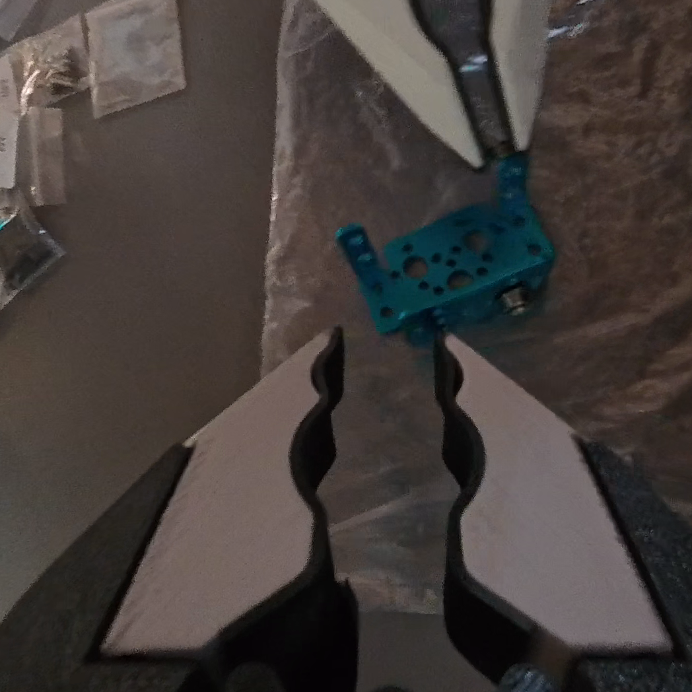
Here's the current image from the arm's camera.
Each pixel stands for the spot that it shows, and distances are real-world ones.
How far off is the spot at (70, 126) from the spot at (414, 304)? 17.2 centimetres
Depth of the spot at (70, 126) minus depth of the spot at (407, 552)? 9.1 centimetres
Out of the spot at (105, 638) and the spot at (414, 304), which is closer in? The spot at (105, 638)
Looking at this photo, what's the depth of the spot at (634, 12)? 17.6 centimetres
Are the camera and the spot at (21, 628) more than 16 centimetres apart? Nope
